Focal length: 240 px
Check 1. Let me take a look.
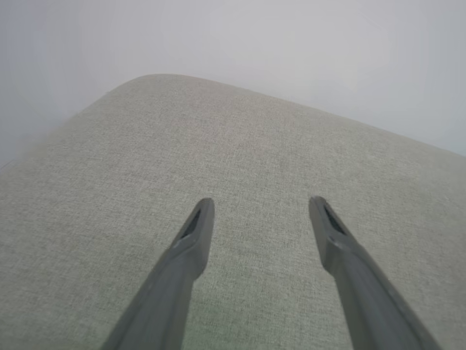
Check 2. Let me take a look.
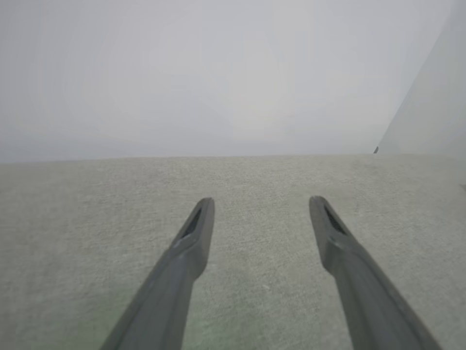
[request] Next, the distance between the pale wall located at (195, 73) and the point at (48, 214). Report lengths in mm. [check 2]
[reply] about 263 millimetres
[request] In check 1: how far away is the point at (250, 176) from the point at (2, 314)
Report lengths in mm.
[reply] about 184 millimetres
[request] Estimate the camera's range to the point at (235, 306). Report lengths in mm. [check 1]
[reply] about 151 millimetres
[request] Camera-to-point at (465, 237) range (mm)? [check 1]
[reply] about 201 millimetres
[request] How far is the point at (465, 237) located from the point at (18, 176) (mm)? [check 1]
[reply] about 400 millimetres
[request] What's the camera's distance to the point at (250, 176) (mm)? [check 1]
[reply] about 228 millimetres
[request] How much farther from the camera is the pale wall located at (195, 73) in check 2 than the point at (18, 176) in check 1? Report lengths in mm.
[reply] 157 millimetres
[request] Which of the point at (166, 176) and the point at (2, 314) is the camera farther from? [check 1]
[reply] the point at (166, 176)
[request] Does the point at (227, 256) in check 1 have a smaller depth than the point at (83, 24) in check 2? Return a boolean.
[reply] true
